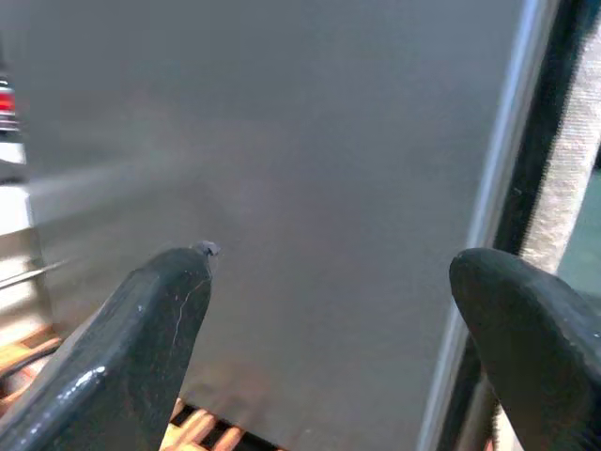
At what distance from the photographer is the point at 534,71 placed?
0.612ft

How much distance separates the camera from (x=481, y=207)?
0.212 metres

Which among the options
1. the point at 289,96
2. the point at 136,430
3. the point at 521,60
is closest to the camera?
the point at 136,430

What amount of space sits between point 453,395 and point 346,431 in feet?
0.313

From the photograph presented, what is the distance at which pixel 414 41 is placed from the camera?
0.652 feet

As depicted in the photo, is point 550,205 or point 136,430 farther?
point 550,205

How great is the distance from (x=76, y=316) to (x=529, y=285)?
1.451 feet

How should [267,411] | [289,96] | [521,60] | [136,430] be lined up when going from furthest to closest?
1. [267,411]
2. [289,96]
3. [521,60]
4. [136,430]

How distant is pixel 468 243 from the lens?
0.221m

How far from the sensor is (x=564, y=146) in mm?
193

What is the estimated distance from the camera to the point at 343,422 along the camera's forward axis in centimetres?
29.8

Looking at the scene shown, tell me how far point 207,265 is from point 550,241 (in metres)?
0.199

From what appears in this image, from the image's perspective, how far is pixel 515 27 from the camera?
0.183m

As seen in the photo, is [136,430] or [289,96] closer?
[136,430]

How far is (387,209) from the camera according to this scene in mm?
232

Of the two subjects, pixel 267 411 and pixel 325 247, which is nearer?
pixel 325 247

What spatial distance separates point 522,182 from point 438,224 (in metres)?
0.049

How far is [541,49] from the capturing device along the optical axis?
0.183m

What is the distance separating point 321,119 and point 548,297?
0.604ft

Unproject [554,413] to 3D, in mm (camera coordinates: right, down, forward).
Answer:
(42, 31, 63)

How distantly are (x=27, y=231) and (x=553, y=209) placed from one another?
1.497 feet

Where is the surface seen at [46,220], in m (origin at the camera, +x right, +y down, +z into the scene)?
(-0.251, -0.008, 0.370)

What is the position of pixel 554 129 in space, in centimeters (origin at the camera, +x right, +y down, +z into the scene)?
(12.7, -5.0, 19.2)
